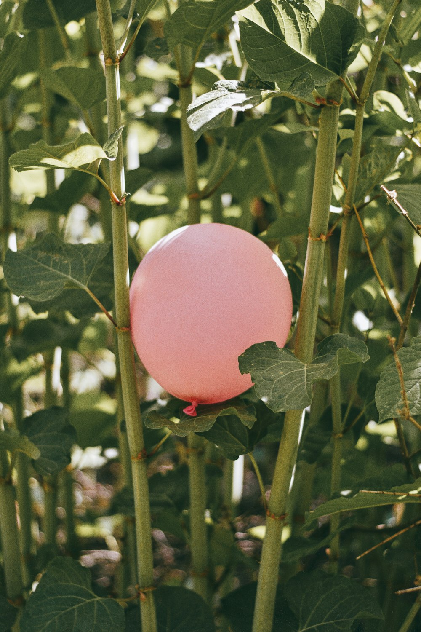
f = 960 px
Is the pink balloon seen at (208, 309) at a shallower depth than the spot at pixel (67, 194)?
yep
Is the spot at pixel (51, 448) at a shallower depth than the green leaf seen at (294, 373)?
nope
Estimate the camera's range to the thin branch seen at (376, 270).
about 1.259 metres
Looking at this photo, what's the depth of the spot at pixel (287, 63)?
about 1.110 metres
Find the real distance, not the image one, between the pink balloon seen at (208, 309) and the green leaf seen at (294, 373).
about 0.142 metres
depth of the spot at pixel (184, 340)
about 1.192 metres
What is the Euclidean distance between the spot at pixel (184, 340) and the thin branch seen at (376, 270)?
about 0.275 metres
How far apart are the spot at pixel (287, 63) and the spot at pixel (67, 194) in real space, point to point?
about 0.603 metres
